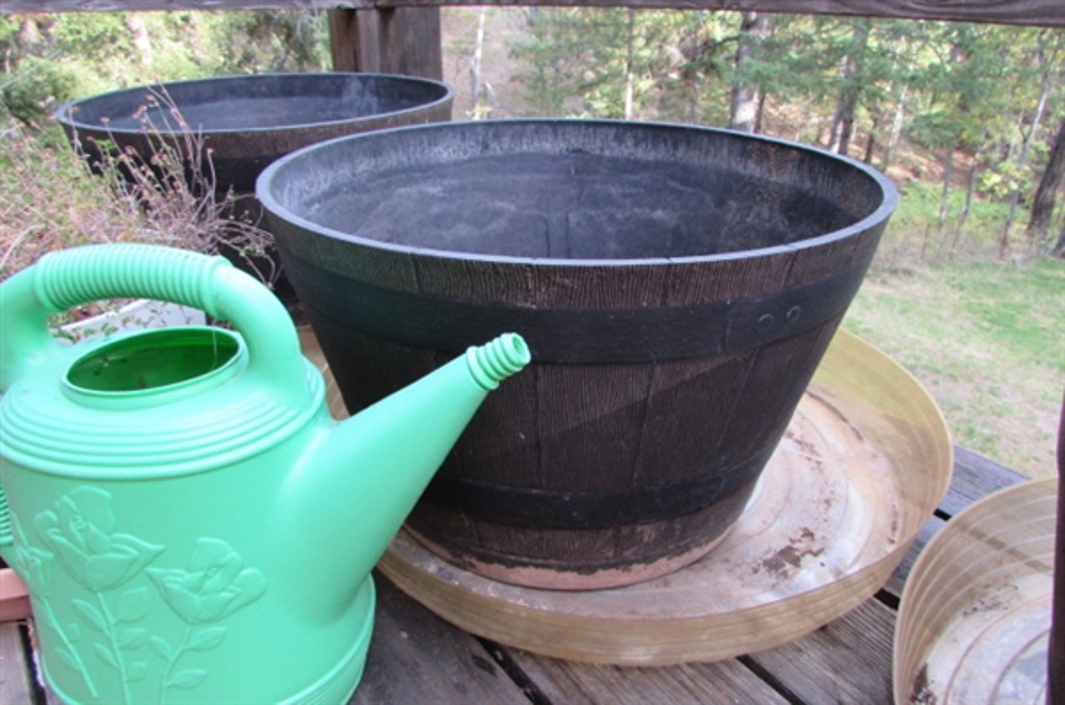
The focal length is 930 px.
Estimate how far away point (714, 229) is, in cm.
94.5
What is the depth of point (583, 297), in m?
0.577
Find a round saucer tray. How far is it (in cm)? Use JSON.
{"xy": [762, 551], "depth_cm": 78.5}
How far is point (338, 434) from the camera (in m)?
0.583
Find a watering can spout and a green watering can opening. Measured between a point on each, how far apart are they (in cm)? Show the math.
Watering can spout: at (398, 450), depth: about 57.7 cm
Green watering can opening: at (155, 361), depth: about 63.0 cm
Gap in the image plane: about 18.2 cm
Depth gap = 63.0 - 57.7 = 5.3 cm
Distance = sqrt(gap in the image plane^2 + depth gap^2) = sqrt(18.2^2 + 5.3^2) = 19.0 cm
